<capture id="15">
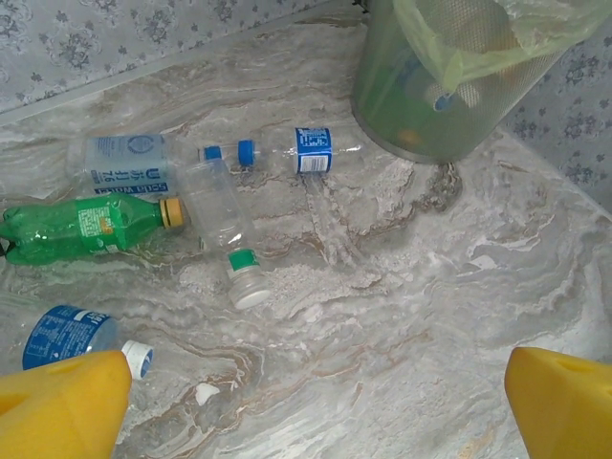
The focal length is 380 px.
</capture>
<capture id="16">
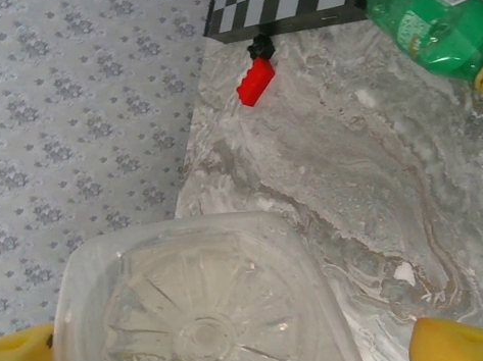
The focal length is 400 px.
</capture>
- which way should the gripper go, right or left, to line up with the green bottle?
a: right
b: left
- a
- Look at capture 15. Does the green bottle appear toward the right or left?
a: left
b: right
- a
